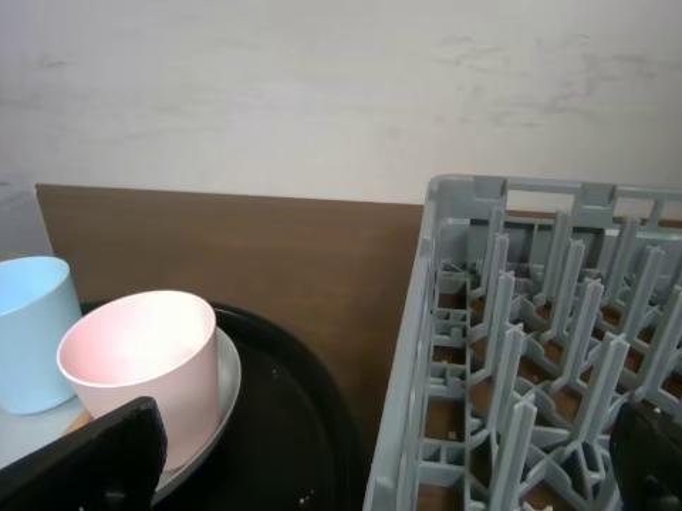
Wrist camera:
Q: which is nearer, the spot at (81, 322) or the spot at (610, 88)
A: the spot at (81, 322)
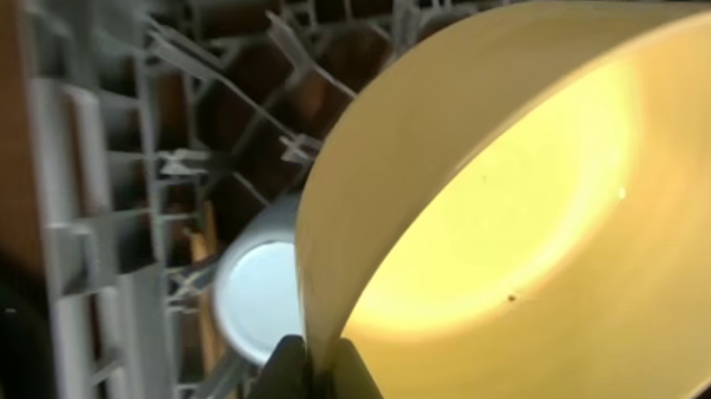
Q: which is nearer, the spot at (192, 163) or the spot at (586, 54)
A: the spot at (586, 54)
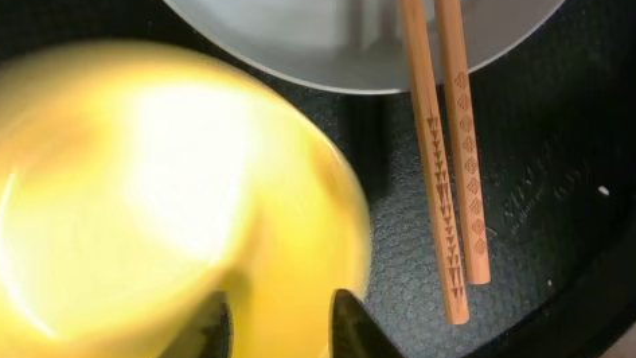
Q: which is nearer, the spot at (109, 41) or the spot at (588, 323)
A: the spot at (109, 41)
